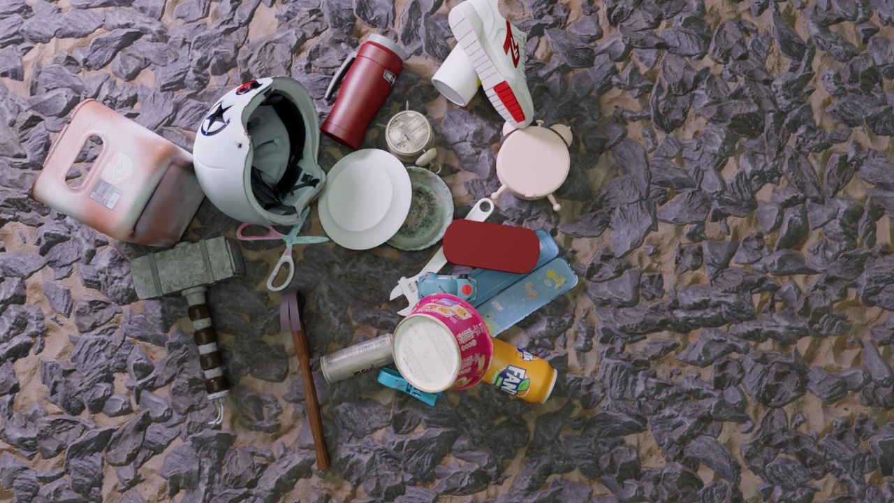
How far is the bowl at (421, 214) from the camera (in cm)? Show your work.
Opposite edges: (427, 169), (405, 251)
True size parallel to the image plane ≈ 15.6 cm
Size in the image = √((427 − 405)² + (251 − 169)²) = 85 px
Focal length ≈ 640 px
Depth = focal length × true size / size in the image = 640 × 15.6 / 85 = 117.5 cm
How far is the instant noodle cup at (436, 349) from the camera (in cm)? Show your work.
Opposite edges: (392, 345), (492, 345)
True size parallel to the image plane ≈ 17.3 cm
Size in the image = 492 − 392 = 100 px
Depth = focal length × true size / size in the image = 640 × 17.3 / 100 = 110.7 cm
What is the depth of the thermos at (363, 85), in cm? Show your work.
Opposite edges: (388, 38), (330, 138)
True size parallel to the image plane ≈ 21.1 cm
Size in the image = √((388 − 330)² + (138 − 38)²) = 116 px
Depth = focal length × true size / size in the image = 640 × 21.1 / 116 = 116.4 cm
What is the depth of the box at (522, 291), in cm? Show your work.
Opposite edges: (470, 303), (558, 248)
True size parallel to the image plane ≈ 19.3 cm
Size in the image = √((558 − 470)² + (303 − 248)²) = 104 px
Depth = focal length × true size / size in the image = 640 × 19.3 / 104 = 118.8 cm
